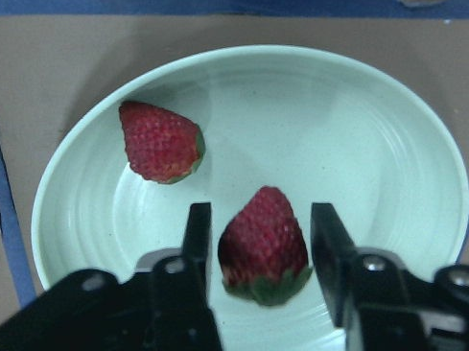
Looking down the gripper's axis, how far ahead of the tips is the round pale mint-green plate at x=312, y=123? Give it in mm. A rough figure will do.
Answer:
roughly 46 mm
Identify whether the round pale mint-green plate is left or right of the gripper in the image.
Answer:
right
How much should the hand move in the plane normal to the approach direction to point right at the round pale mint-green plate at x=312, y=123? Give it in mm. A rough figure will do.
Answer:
right 23 mm and up 28 mm
